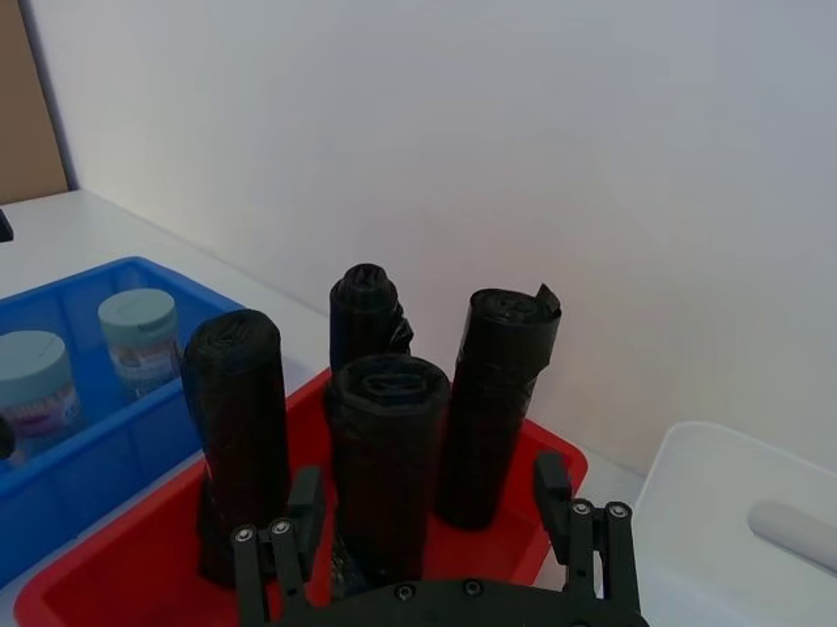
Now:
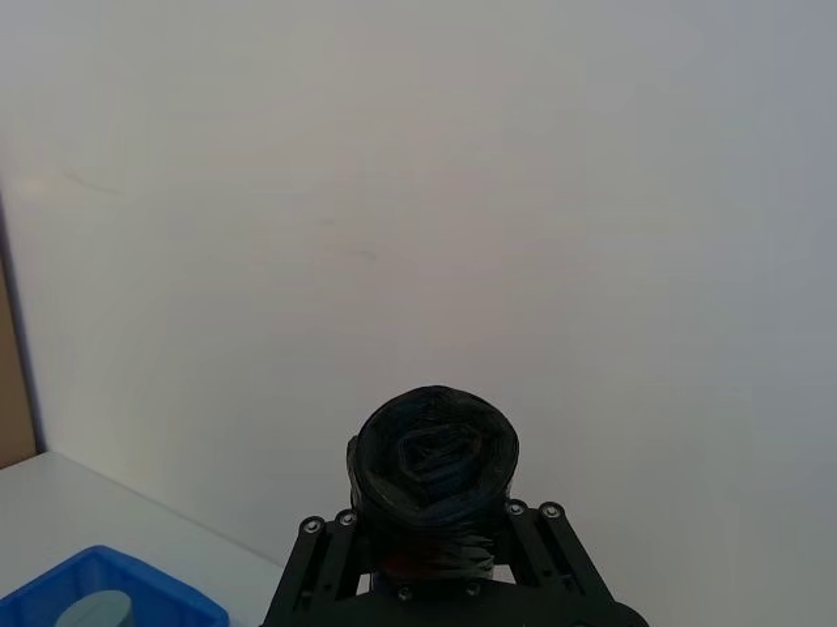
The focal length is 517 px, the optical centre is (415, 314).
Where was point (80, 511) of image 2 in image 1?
[117, 243]
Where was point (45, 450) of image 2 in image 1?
[76, 187]
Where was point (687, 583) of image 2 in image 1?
[798, 334]
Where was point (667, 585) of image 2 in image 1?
[771, 337]
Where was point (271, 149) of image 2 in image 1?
out of view
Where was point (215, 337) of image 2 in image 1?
[260, 37]
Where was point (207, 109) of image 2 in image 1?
out of view
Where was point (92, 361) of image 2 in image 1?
[118, 79]
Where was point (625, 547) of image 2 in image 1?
[732, 293]
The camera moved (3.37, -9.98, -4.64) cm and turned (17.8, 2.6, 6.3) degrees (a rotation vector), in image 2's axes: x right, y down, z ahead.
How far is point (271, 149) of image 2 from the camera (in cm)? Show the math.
Same point in image 1: out of view, so can't triangulate
Estimated depth: about 43.0 cm
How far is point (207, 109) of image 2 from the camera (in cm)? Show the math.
Same point in image 1: out of view, so can't triangulate
Estimated depth: about 45.5 cm
